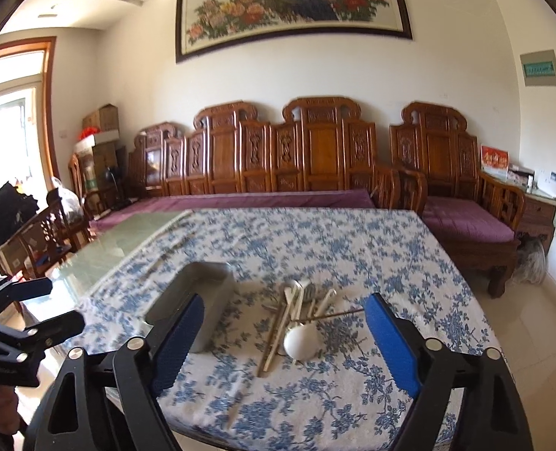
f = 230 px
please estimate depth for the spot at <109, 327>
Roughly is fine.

The estimated depth of the spot at <109, 327> from the camera is 374 mm.

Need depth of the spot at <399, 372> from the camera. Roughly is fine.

Seen from the camera, the spot at <399, 372> lies at a depth of 68 mm.

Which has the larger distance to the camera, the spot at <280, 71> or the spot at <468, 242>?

Seen from the camera, of the spot at <280, 71> and the spot at <468, 242> the further one is the spot at <280, 71>.

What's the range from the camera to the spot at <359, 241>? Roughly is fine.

The distance between the lens and the spot at <359, 241> is 640 mm.

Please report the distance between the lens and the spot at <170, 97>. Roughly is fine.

The camera is separated from the spot at <170, 97> by 1594 mm.

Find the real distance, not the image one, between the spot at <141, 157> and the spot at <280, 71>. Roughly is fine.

The segment joining the spot at <141, 157> and the spot at <280, 71> has a length of 1389 mm.

